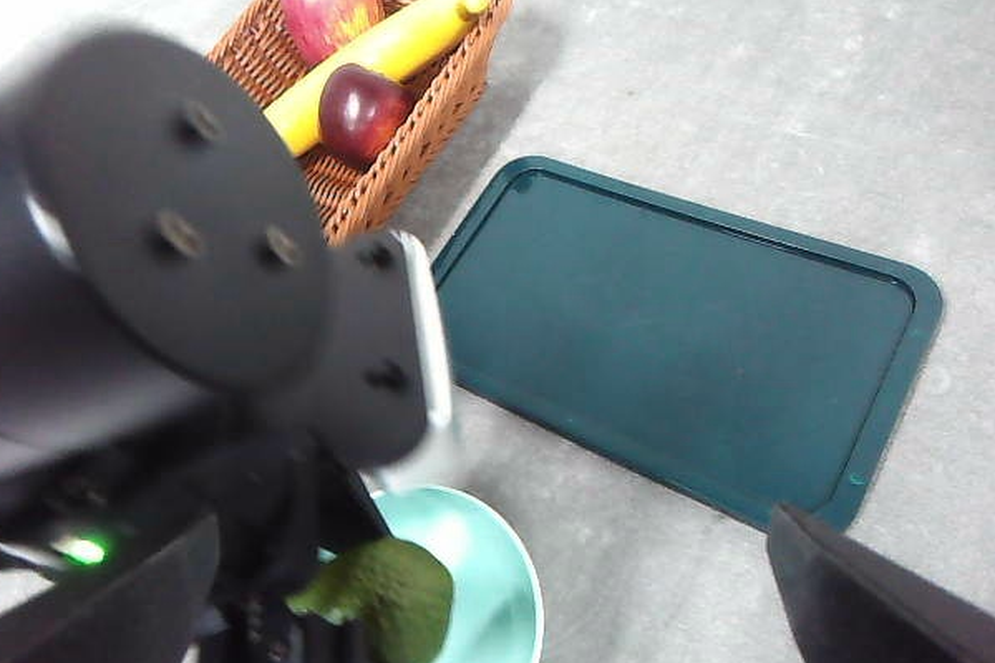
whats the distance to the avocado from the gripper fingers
12.9 cm

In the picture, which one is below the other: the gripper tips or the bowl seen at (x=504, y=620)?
the bowl seen at (x=504, y=620)

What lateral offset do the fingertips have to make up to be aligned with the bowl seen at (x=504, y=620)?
right 0.5 cm

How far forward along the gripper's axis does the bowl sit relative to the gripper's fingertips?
16.9 cm

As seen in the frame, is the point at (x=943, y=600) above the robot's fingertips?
no

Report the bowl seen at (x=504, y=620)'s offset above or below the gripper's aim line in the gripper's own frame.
down 16.6 cm

